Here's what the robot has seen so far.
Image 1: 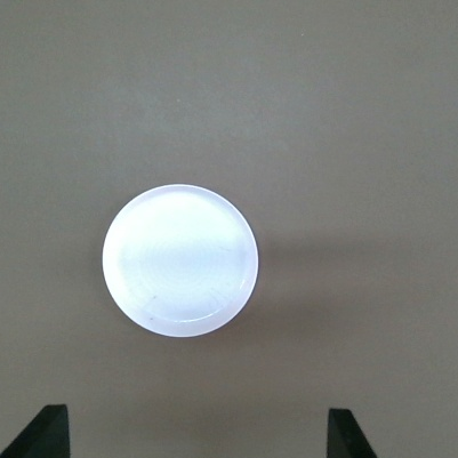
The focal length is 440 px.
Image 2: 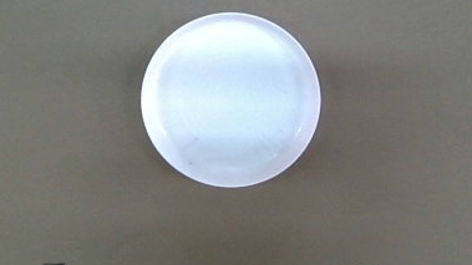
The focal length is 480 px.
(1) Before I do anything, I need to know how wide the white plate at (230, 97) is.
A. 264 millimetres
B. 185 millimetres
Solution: B
